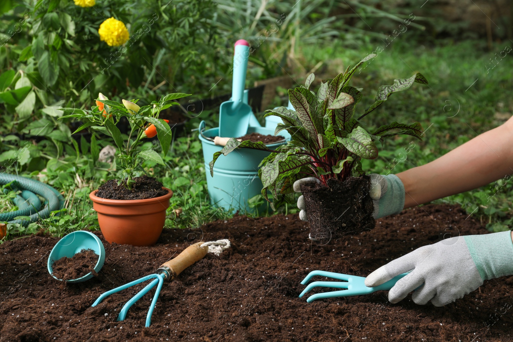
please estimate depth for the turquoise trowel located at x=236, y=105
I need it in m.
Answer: Its depth is about 1.037 m.
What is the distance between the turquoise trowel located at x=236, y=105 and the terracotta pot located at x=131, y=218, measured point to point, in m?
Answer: 0.342 m
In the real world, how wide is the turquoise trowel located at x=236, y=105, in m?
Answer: Probably around 0.059 m.
